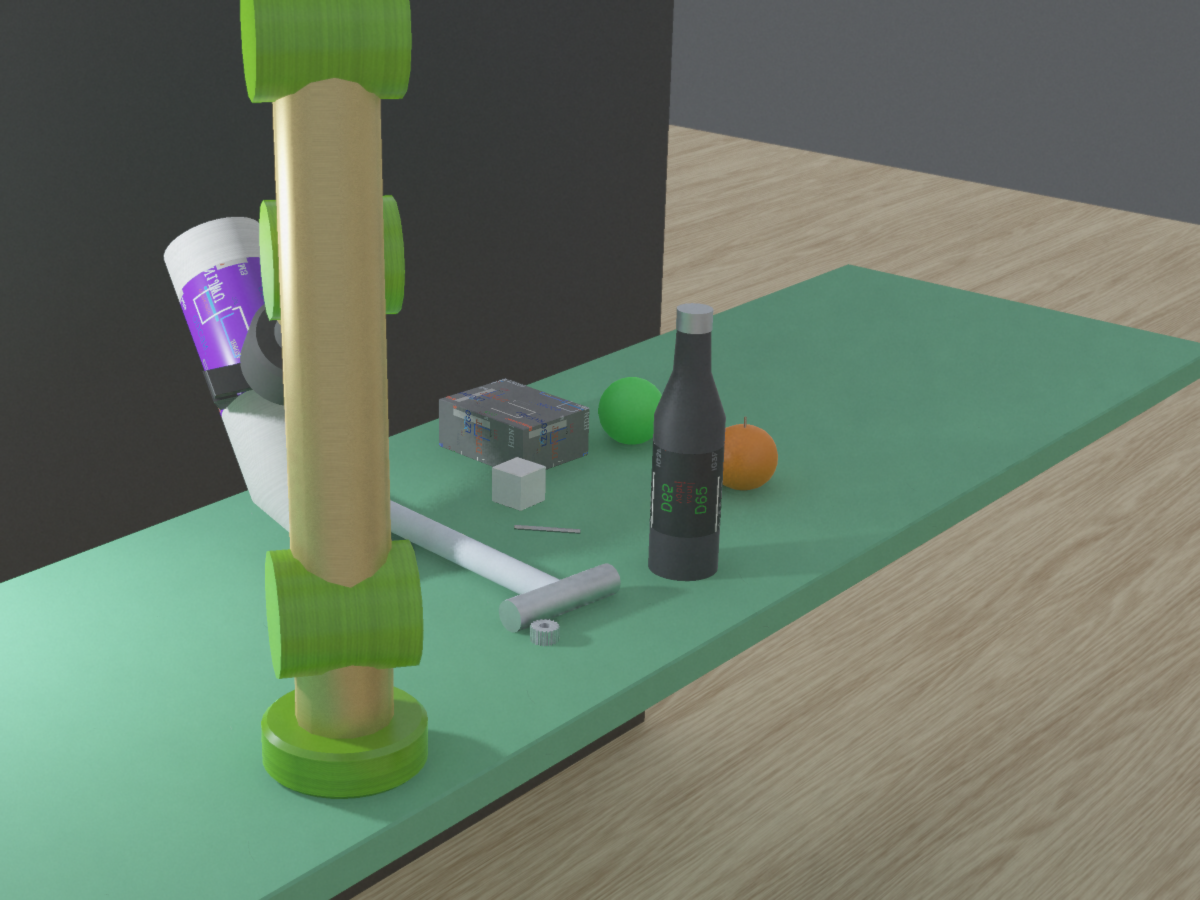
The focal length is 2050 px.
farther one between the ball at (629, 410) and the point at (932, 586): The point at (932, 586).
the point at (791, 332) depth beyond the cube at (518, 483): 0.53 m.
camera distance difference the box at (513, 425) vs the point at (407, 31): 0.67 m.
camera proximity the point at (244, 513) vs the point at (906, 181): The point at (244, 513).
measured distance the box at (513, 425) to the cube at (518, 483): 0.09 m.
closest to lens, the point at (302, 636) or the point at (718, 420): The point at (302, 636).
Euclidean distance the point at (718, 420) to the ball at (629, 410): 0.31 m.
